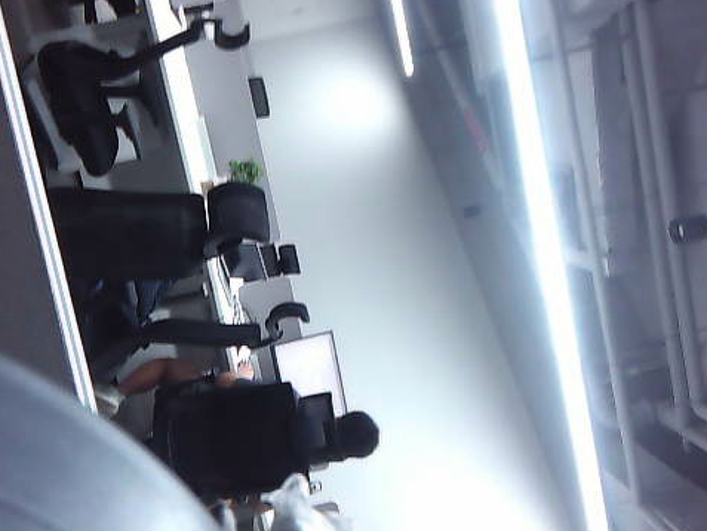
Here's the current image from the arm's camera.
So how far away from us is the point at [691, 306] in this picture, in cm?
About 340.4 cm from the camera.

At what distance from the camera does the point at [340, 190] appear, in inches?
Roughly 204.9 in.

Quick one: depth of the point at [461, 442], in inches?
Depth: 183.3 in.

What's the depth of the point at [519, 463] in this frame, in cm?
It's about 464.2 cm away.

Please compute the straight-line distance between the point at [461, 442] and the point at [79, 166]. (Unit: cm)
That's roughly 308.3 cm.

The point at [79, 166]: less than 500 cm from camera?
Yes.

